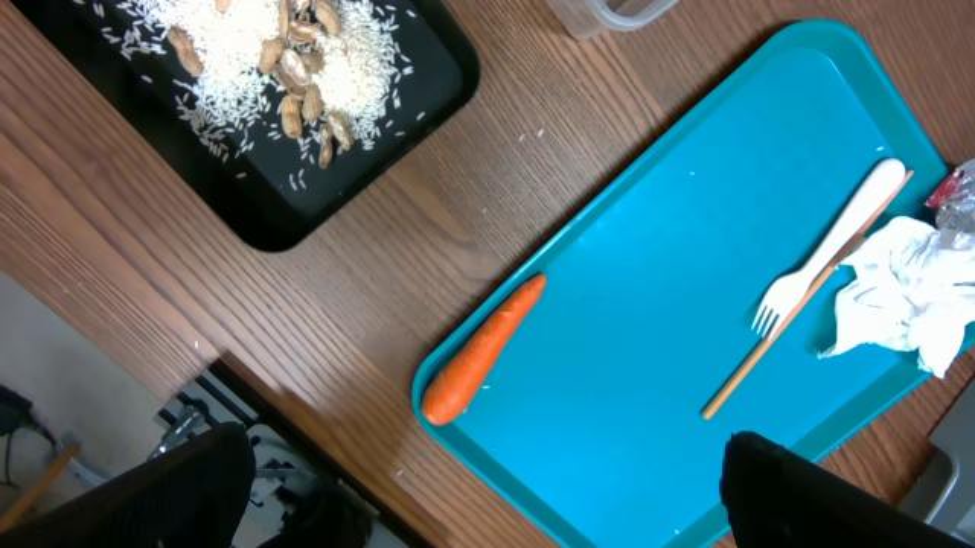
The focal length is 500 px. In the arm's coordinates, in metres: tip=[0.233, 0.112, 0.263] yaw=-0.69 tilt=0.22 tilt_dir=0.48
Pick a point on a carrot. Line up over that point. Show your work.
Carrot: pixel (459, 381)
Where the gripper would land: (456, 227)
Gap right in the picture ≈ 0.002 m
Gap up in the picture ≈ -0.109 m
Picture right, in the arm's axes = (cos(yaw), sin(yaw)) = (cos(-0.69), sin(-0.69)) = (0.771, -0.637)
Picture up, in the arm's axes = (-sin(yaw), cos(yaw)) = (0.637, 0.771)
Move = gap right * picture right + gap up * picture up = 0.002 * (0.771, -0.637) + (-0.109) * (0.637, 0.771) = (-0.068, -0.085) m
New position = tip + move = (0.233, 0.112) + (-0.068, -0.085) = (0.165, 0.027) m
Distance to move = sqrt((-0.068)^2 + (-0.085)^2) = 0.109 m
Already lined up (within 0.02 m)? 0.109 >= 0.02, so no
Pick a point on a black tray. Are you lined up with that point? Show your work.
Black tray: pixel (271, 212)
Where the gripper would land: (456, 227)
Gap right in the picture ≈ -0.127 m
Gap up in the picture ≈ 0.011 m
Picture right, in the arm's axes = (cos(yaw), sin(yaw)) = (cos(-0.69), sin(-0.69)) = (0.771, -0.637)
Picture up, in the arm's axes = (-sin(yaw), cos(yaw)) = (0.637, 0.771)
Move = gap right * picture right + gap up * picture up = -0.127 * (0.771, -0.637) + 0.011 * (0.637, 0.771) = (-0.091, 0.089) m
New position = tip + move = (0.233, 0.112) + (-0.091, 0.089) = (0.142, 0.201) m
Distance to move = sqrt((-0.091)^2 + 0.089^2) = 0.127 m
Lined up (within 0.02 m)? 0.127 >= 0.02, so no
